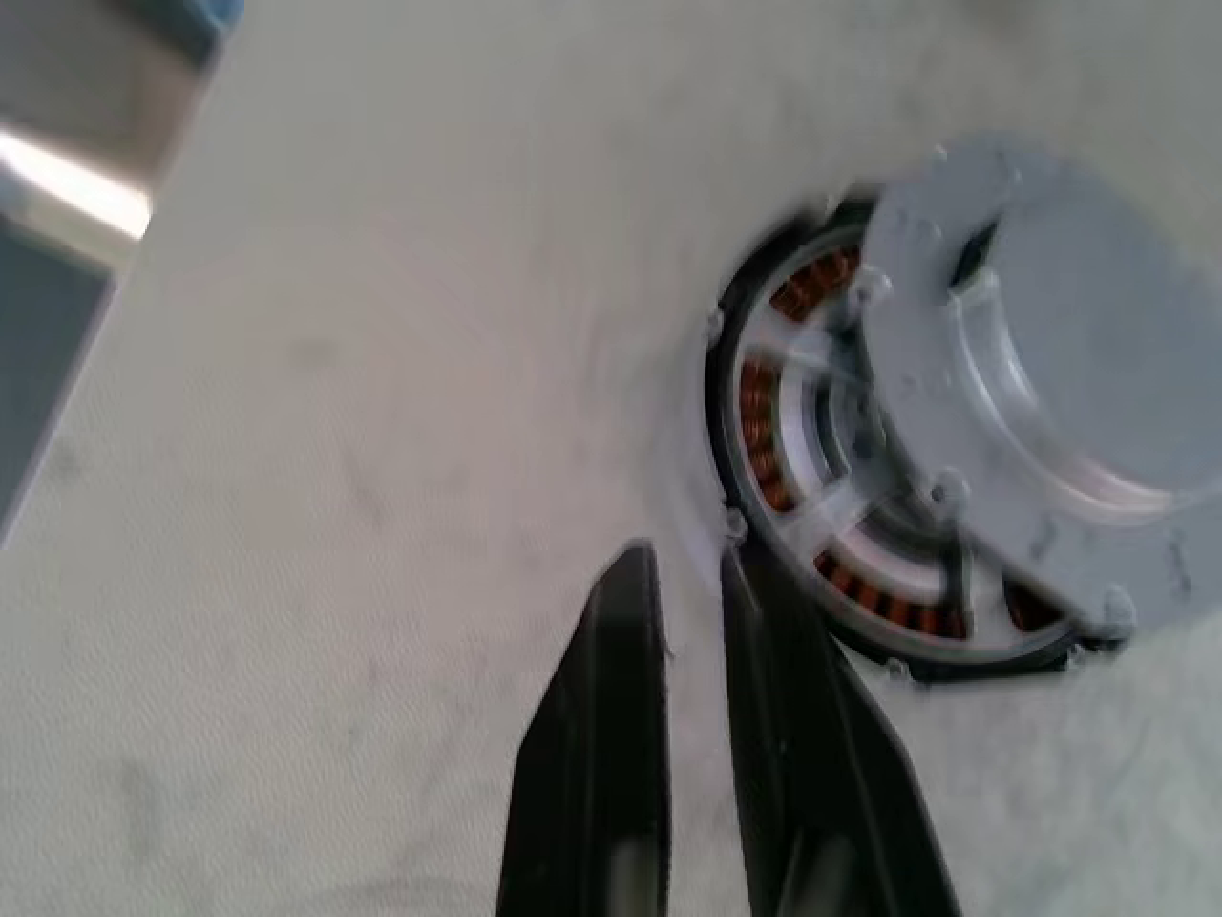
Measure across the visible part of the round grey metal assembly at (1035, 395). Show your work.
Actual size ≈ 7.1 cm
Opposite edges: (1035, 148), (1035, 591)
Size in the image = 591 - 148 = 443 px
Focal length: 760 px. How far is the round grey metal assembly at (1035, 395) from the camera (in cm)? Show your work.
Distance = focal length * actual size / size in the image = 760 * 7.1 / 443 = 12.2 cm
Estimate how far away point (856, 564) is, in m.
0.122
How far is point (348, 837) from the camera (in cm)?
12.2
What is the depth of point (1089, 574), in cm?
11.5
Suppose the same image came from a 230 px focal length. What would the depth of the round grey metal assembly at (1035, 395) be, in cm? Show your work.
Distance = focal length * actual size / size in the image = 230 * 7.1 / 443 = 3.7 cm
